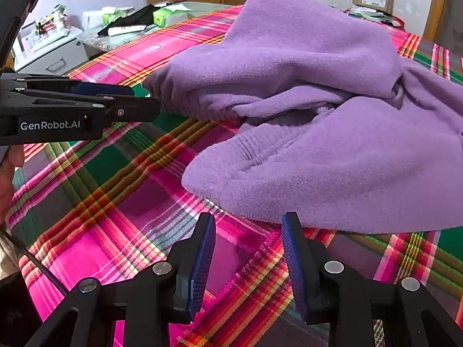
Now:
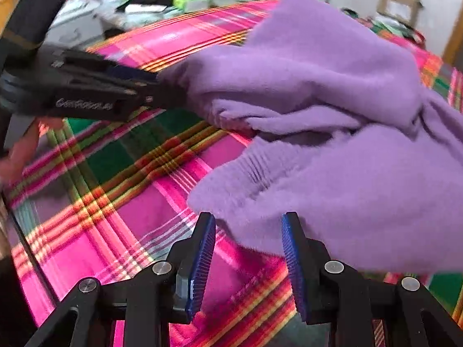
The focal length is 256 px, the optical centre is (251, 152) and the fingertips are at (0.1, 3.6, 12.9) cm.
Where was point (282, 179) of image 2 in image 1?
[272, 156]
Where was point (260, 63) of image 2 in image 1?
[238, 54]
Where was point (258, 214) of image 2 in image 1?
[251, 184]
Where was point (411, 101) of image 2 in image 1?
[390, 70]
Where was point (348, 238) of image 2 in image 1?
[344, 200]
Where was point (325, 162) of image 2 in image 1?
[312, 135]
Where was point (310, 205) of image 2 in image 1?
[301, 172]
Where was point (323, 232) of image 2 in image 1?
[317, 196]
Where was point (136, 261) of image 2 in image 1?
[139, 249]
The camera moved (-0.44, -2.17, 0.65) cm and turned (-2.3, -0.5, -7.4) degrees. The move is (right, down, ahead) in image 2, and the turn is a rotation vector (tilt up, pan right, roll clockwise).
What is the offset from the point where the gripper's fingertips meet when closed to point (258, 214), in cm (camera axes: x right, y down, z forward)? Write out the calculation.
Match in image 1: (251, 184)
Lens distortion: small
Corrected for the turn = (251, 184) rotated by (2.3, 0.5, 7.4) degrees = (250, 174)
Disparity in y = 174 − 214 = -40 px
Pixels from centre = 174 − 152 = 22 px
Depth = (focal length × move down − pixels from centre × move ahead) ÷ disparity = (256 × (-2.17) − 22 × 0.65) ÷ (-40) = (-555.52 − 14.3) ÷ (-40) = -569.82 ÷ (-40) = 14.2 cm
Right of the camera = (x − centre x) × depth ÷ focal length = (258 − 251) × 14.2 ÷ 256 = 0.4 cm
Down from the camera = (y − centre y) × depth ÷ focal length = (214 − 152) × 14.2 ÷ 256 = 3.4 cm
From the fingertips = (right, down, depth) − fingertips = (0.4, 3.4, 14.2) − (0.1, 3.6, 12.9) = (0.3, -0.2, 1.3) cm
Between the fingers? maybe
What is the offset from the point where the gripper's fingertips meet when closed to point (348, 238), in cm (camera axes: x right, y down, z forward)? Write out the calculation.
Match in image 1: (344, 200)
Lens distortion: too large to triangulate
Depth ≈ 14.2 cm
Right of the camera ≈ 5.9 cm
Down from the camera ≈ 5.3 cm
From the fingertips = (right, down, depth) − fingertips = (5.9, 5.3, 14.2) − (0.1, 3.6, 12.9) = (5.8, 1.7, 1.3) cm
Between the fingers? no
